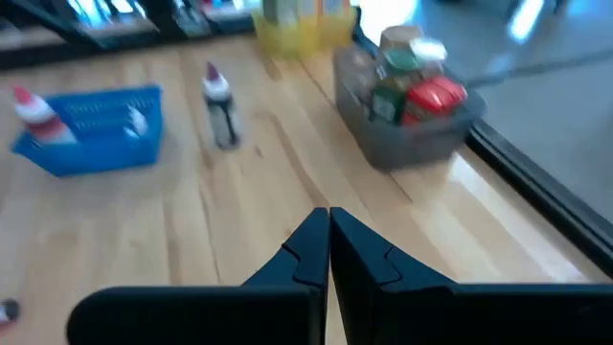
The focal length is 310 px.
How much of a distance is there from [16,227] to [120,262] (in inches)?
5.45

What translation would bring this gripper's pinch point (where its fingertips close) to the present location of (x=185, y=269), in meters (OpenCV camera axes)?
(-0.132, 0.078, 0.199)

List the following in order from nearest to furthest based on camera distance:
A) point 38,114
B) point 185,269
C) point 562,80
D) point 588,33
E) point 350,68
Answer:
point 185,269 < point 38,114 < point 350,68 < point 562,80 < point 588,33

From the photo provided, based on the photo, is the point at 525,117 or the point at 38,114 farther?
the point at 525,117

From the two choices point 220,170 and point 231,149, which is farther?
point 231,149

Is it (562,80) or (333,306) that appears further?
(562,80)

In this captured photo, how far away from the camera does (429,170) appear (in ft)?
1.320

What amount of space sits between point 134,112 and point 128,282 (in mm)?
222

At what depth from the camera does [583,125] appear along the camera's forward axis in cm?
182.2

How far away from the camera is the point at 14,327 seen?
0.271 m

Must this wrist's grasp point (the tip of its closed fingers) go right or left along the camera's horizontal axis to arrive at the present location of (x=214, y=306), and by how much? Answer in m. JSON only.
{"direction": "left", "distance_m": 0.021}

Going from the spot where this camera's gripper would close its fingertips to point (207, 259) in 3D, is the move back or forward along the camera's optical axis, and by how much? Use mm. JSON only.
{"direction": "forward", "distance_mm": 207}

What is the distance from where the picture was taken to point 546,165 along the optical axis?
160.2 centimetres

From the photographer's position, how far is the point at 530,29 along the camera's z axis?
2.720 m

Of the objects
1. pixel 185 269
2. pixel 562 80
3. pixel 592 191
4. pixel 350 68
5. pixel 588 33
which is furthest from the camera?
pixel 588 33

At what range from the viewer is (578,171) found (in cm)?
157.4

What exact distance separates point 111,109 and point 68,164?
0.098 meters

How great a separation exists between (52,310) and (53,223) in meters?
0.108

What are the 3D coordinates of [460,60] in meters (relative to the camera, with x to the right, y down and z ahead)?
(1.181, -0.862, 2.367)

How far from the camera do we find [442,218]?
0.351 meters

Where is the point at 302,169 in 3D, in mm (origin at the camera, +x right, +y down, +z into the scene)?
(-6, -5, 403)

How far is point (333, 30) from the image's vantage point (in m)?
0.614

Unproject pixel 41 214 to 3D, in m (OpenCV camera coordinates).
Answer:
(-0.307, 0.048, 0.354)

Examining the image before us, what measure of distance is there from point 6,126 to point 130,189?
0.266 meters

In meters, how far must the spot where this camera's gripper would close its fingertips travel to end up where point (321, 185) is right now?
0.275

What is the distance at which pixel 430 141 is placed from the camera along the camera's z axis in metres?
0.359

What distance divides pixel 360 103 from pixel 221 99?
0.578 ft
